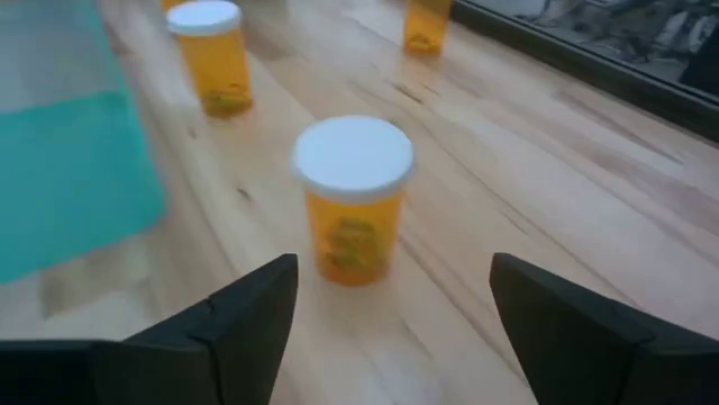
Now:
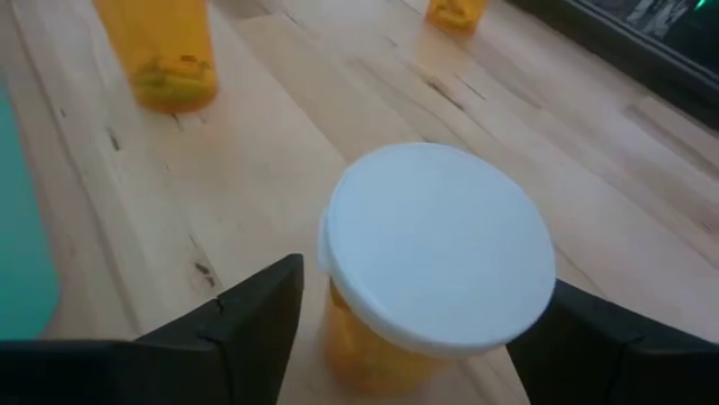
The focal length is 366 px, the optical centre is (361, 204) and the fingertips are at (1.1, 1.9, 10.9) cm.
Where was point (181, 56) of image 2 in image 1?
[230, 84]
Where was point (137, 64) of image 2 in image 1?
[204, 90]
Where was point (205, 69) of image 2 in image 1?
[244, 90]
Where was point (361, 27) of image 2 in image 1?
[353, 59]
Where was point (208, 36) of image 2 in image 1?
[245, 71]
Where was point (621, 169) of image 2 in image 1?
[542, 131]
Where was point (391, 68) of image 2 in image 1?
[372, 82]
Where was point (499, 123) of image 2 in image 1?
[447, 108]
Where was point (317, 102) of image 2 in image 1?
[318, 105]
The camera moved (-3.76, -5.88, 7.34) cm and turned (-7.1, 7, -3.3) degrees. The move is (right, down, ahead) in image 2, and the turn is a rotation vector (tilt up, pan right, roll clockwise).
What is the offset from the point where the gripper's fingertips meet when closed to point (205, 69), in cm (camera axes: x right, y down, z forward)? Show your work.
Same point in image 1: (244, 90)
Lens distortion: small
Corrected for the turn = (244, 90) rotated by (7.1, -7, 3.3) degrees = (194, 22)
Disparity in y = 22 - 69 = -47 px
Pixels from centre = 22 - 204 = -182 px
Depth = (focal length * move down - pixels from centre * move ahead) / disparity = (366 * (-5.88) - (-182) * 7.34) / (-47) = (-2152.08 - (-1335.88)) / (-47) = -816.2 / (-47) = 17.4 cm
Right of the camera = (x - centre x) * depth / focal length = (205 - 361) * 17.4 / 366 = -7.4 cm
Down from the camera = (y - centre y) * depth / focal length = (69 - 204) * 17.4 / 366 = -6.4 cm
Offset = (right, down, depth) - fingertips = (-7.4, -6.4, 17.4) - (1.1, 1.9, 10.9) = (-8.5, -8.3, 6.5) cm
Would the fingertips close on that exact spot? no
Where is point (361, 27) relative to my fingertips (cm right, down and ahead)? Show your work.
Same point in image 1: (353, 59)
Lens distortion: small
Corrected for the turn = (353, 59) rotated by (7.1, -7, 3.3) degrees = (316, 0)
Disparity in x = 316 - 361 = -45 px
Pixels from centre = 316 - 361 = -45 px
Depth = (focal length * move right - pixels from centre * move ahead) / disparity = (366 * (-3.76) - (-45) * 7.34) / (-45) = (-1376.16 - (-330.3)) / (-45) = -1045.86 / (-45) = 23.2 cm
Right of the camera = (x - centre x) * depth / focal length = (361 - 361) * 23.2 / 366 = 0.0 cm
Down from the camera = (y - centre y) * depth / focal length = (27 - 204) * 23.2 / 366 = -11.2 cm
Offset = (right, down, depth) - fingertips = (0.0, -11.2, 23.2) - (1.1, 1.9, 10.9) = (-1.1, -13.1, 12.3) cm
Would the fingertips close on that exact spot? no
